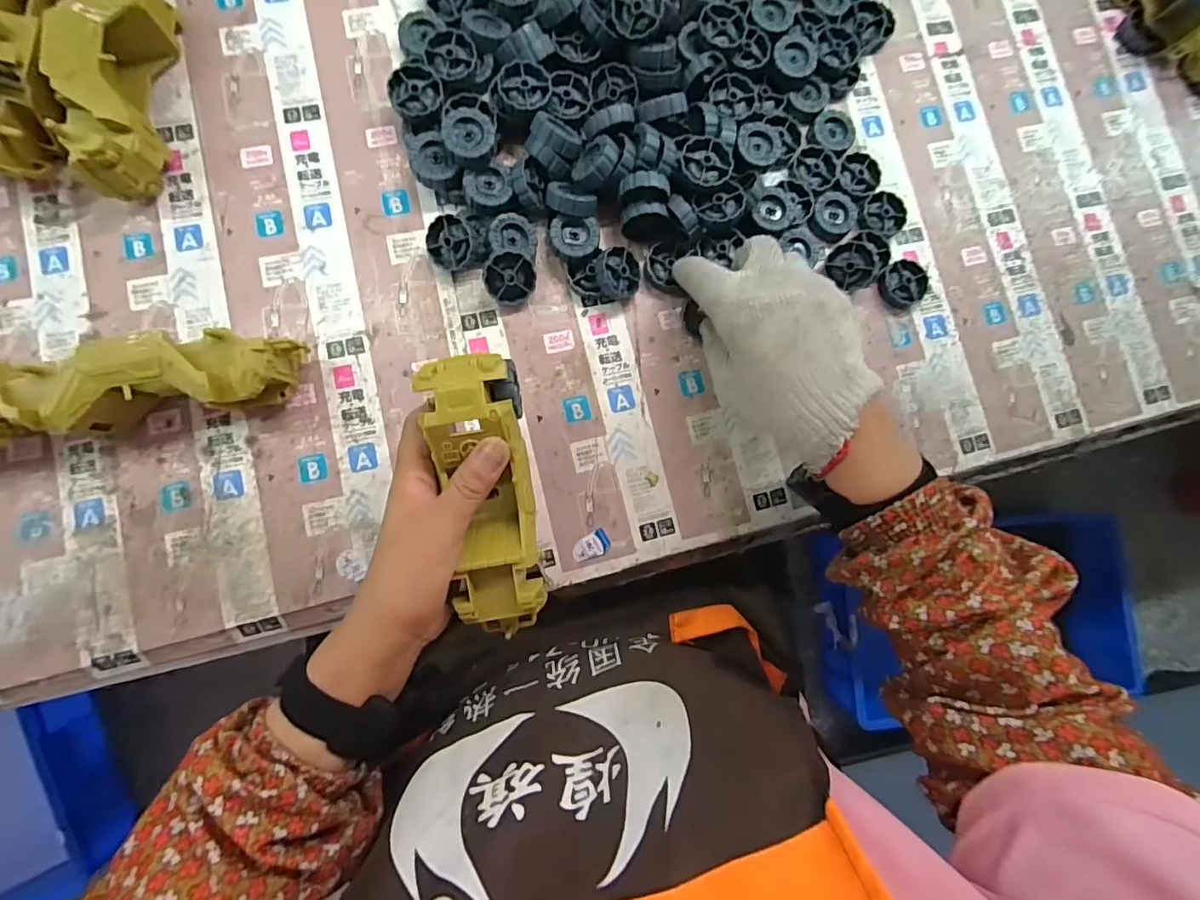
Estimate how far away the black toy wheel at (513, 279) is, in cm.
38.3
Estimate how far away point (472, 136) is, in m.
0.362
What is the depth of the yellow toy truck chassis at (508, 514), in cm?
31.6
